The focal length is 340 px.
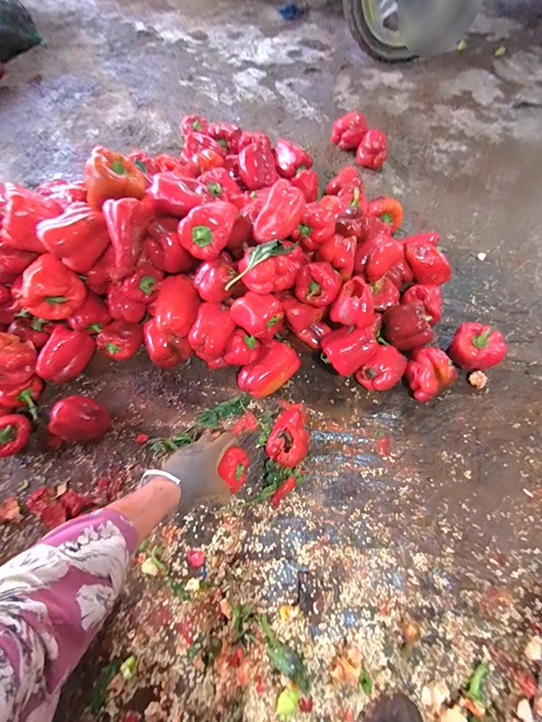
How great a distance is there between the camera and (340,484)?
617mm

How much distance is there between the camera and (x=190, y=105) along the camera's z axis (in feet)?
3.536

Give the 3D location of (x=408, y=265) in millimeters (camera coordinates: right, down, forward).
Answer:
(292, -203, 732)

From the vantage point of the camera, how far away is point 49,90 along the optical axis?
1.113 metres

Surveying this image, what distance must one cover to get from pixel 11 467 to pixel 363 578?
65.1 centimetres

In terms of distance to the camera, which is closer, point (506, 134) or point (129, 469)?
point (129, 469)

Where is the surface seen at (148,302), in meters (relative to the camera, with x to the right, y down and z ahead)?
(-0.239, -0.114, 0.666)

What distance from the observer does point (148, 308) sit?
70.0cm

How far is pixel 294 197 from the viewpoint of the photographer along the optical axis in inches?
22.69

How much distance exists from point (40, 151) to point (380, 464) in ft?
4.066

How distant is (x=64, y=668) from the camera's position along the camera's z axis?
0.265m

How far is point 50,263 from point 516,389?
35.60 inches

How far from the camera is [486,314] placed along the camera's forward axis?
2.459 ft

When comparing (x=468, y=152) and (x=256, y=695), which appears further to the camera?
(x=468, y=152)

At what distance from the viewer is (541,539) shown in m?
0.585

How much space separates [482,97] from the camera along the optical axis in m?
1.067

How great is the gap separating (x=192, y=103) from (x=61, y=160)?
437 mm

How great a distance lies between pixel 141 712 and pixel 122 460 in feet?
1.174

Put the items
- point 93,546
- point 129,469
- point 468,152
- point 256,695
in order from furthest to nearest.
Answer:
1. point 468,152
2. point 129,469
3. point 256,695
4. point 93,546

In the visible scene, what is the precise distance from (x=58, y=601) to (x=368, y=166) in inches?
41.77

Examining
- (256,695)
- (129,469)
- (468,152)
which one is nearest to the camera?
(256,695)

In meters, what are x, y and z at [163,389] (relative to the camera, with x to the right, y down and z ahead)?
(-0.215, 0.057, 0.687)

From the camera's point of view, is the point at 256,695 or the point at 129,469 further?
the point at 129,469
